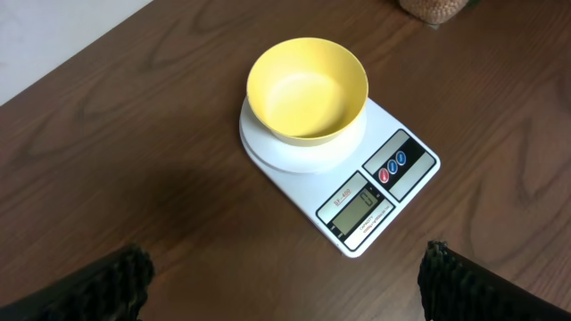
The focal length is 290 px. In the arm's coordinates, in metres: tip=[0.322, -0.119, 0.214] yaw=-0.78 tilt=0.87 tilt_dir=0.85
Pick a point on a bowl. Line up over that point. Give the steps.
Bowl: pixel (268, 81)
Spot straight below the gripper: (299, 280)
Offset right in the picture ≈ -0.031 m
Offset up in the picture ≈ 0.202 m
Picture right, in the arm's axes = (cos(yaw), sin(yaw)) = (cos(-0.78), sin(-0.78)) = (0.711, -0.703)
Picture up, in the arm's axes = (-sin(yaw), cos(yaw)) = (0.703, 0.711)
Move = offset right × picture right + offset up × picture up = -0.031 × (0.711, -0.703) + 0.202 × (0.703, 0.711) = (0.120, 0.165) m
Goal = tip + move = (0.322, -0.119) + (0.120, 0.165) = (0.442, 0.046) m
Length of the move = √(0.120² + 0.165²) = 0.204 m
Already lined up (within 0.02 m)? 0.204 ≥ 0.02, so no
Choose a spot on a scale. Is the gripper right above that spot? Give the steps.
Scale: pixel (308, 191)
Spot straight below the gripper: (299, 280)
Offset right in the picture ≈ 0.010 m
Offset up in the picture ≈ 0.088 m
Picture right, in the arm's axes = (cos(yaw), sin(yaw)) = (cos(-0.78), sin(-0.78)) = (0.711, -0.703)
Picture up, in the arm's axes = (-sin(yaw), cos(yaw)) = (0.703, 0.711)
Move = offset right × picture right + offset up × picture up = 0.010 × (0.711, -0.703) + 0.088 × (0.703, 0.711) = (0.069, 0.056) m
Goal = tip + move = (0.322, -0.119) + (0.069, 0.056) = (0.391, -0.063) m
Length of the move = √(0.069² + 0.056²) = 0.089 m
Lined up (within 0.02 m)? 0.089 ≥ 0.02, so no
